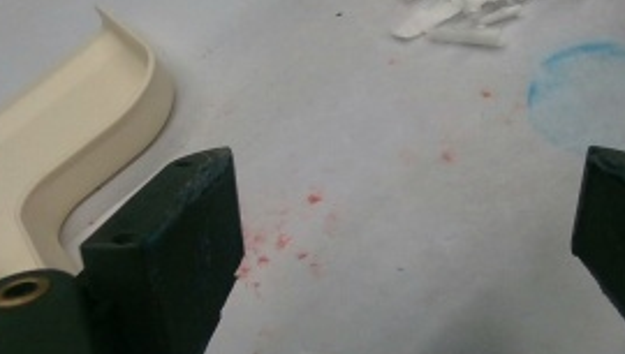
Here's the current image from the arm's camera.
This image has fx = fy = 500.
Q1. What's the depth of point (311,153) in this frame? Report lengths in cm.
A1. 18.1 cm.

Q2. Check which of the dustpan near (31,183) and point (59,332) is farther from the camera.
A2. The dustpan near (31,183) sits farther back.

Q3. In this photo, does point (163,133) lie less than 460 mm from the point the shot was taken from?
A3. Yes

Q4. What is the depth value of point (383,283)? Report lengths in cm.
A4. Depth: 14.1 cm.

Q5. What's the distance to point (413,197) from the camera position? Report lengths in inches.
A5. Estimated at 6.1 in.

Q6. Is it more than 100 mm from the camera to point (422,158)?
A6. Yes

